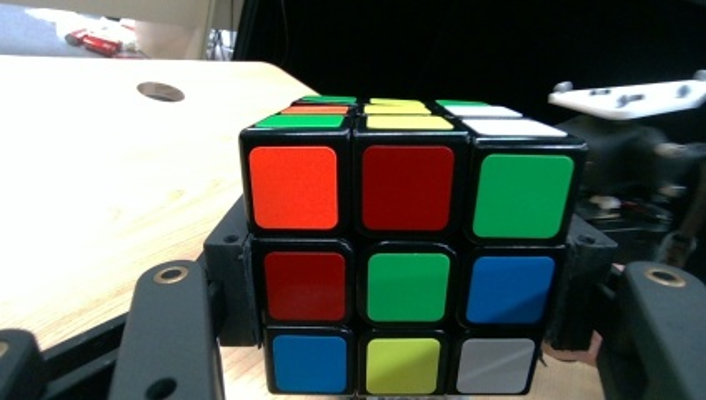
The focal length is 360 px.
i need the depth for the surface at (x=74, y=35)
[cm]
=> 181 centimeters.
i need the depth for the surface at (x=375, y=232)
[cm]
=> 7 centimeters.
i need the depth for the surface at (x=428, y=257)
[cm]
=> 7 centimeters.
i need the depth for the surface at (x=591, y=372)
[cm]
=> 30 centimeters.
